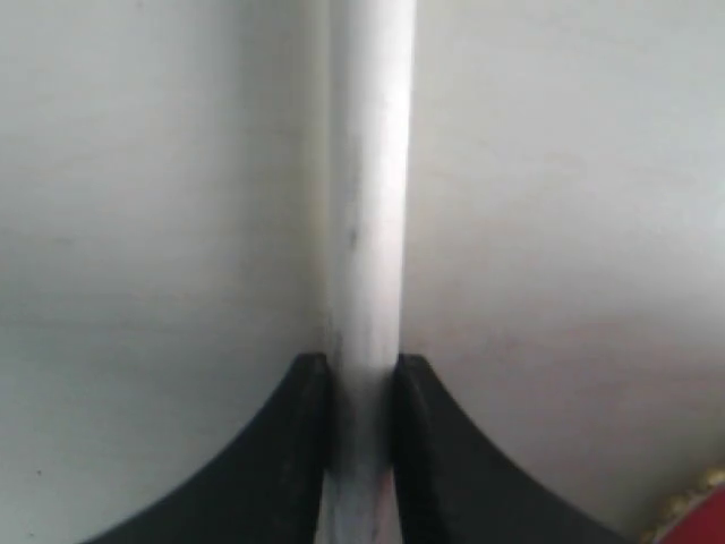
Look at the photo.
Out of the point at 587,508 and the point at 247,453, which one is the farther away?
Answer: the point at 587,508
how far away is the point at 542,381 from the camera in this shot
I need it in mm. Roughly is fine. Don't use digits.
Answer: one hundred thirty-five millimetres
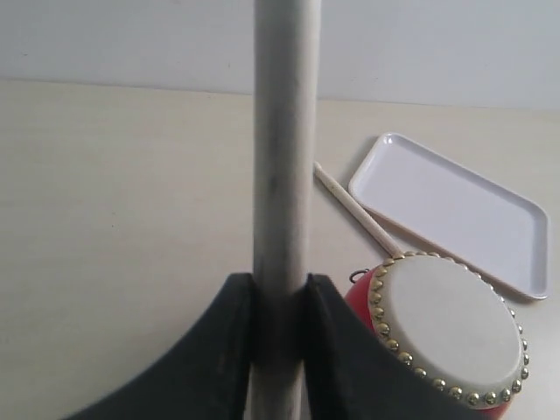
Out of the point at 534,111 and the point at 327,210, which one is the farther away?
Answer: the point at 534,111
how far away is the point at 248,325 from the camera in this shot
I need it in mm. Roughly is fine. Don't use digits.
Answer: ninety-six millimetres
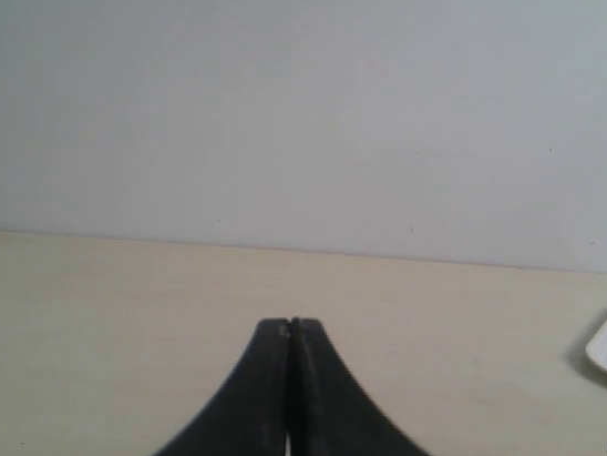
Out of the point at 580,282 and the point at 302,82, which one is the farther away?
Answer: the point at 580,282
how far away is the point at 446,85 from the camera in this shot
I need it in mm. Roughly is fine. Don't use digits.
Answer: six hundred thirty-four millimetres
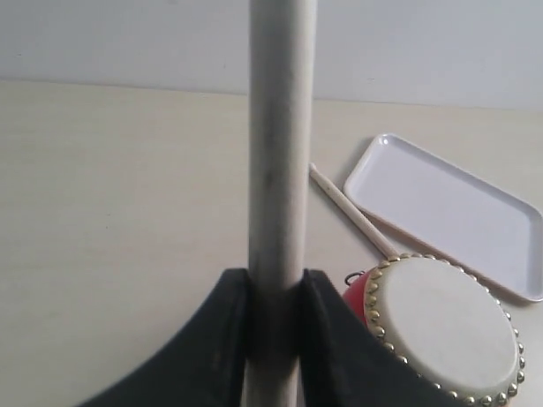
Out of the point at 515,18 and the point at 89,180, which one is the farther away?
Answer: the point at 515,18
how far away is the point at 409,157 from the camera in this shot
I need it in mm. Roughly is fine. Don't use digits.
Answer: six hundred forty-one millimetres
